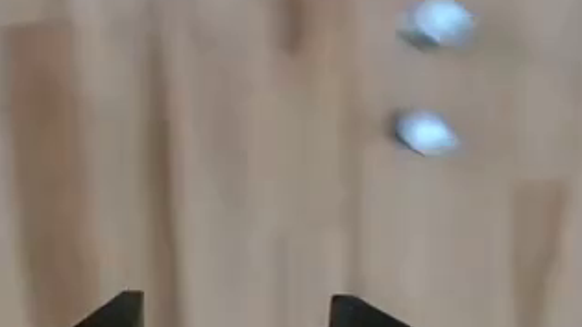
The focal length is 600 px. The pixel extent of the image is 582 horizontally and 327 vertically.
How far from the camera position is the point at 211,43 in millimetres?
313

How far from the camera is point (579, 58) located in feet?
1.147

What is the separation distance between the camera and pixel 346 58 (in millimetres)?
327

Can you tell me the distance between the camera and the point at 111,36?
303mm

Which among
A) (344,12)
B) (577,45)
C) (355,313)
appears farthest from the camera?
(577,45)

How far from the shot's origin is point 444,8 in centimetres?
29.2

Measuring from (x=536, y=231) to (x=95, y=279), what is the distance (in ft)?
0.811

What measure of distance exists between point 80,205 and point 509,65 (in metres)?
0.239

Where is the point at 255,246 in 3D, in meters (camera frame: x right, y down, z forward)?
(-0.020, 0.046, 0.328)

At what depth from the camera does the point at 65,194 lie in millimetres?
305

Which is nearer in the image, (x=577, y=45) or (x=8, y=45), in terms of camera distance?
(x=8, y=45)

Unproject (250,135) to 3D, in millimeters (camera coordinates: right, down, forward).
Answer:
(-23, -14, 321)

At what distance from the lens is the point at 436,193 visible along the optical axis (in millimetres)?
344

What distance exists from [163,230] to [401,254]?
133mm

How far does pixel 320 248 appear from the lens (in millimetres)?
335

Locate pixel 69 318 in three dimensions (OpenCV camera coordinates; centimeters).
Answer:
(-12.3, 8.6, 31.2)

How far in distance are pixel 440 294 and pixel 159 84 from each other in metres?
0.195

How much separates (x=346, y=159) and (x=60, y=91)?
0.156 meters

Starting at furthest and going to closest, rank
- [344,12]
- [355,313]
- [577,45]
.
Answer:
1. [577,45]
2. [344,12]
3. [355,313]

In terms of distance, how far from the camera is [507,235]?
35.4 centimetres

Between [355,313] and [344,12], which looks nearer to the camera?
[355,313]

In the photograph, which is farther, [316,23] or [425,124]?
[316,23]

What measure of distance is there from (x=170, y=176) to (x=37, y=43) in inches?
3.80
